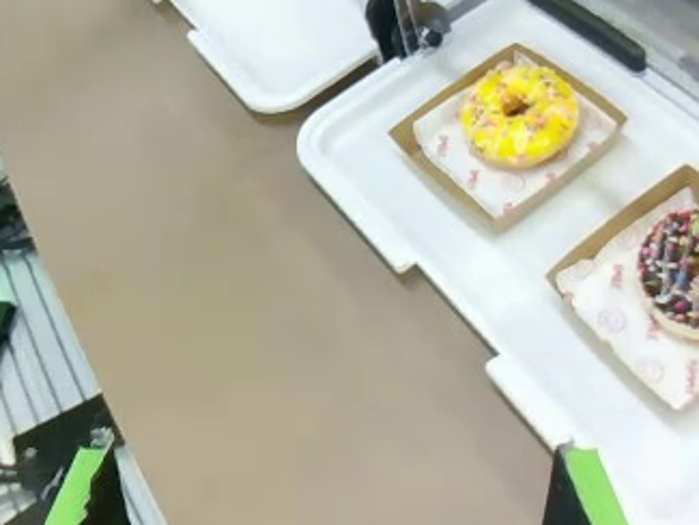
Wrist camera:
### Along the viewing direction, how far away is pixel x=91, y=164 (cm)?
74.5 centimetres

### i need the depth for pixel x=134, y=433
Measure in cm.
57.0 centimetres

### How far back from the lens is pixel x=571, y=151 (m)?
0.579 metres

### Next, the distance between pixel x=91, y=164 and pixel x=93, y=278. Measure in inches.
5.7 inches

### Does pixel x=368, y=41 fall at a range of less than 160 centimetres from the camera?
yep

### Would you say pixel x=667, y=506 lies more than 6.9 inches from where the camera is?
yep

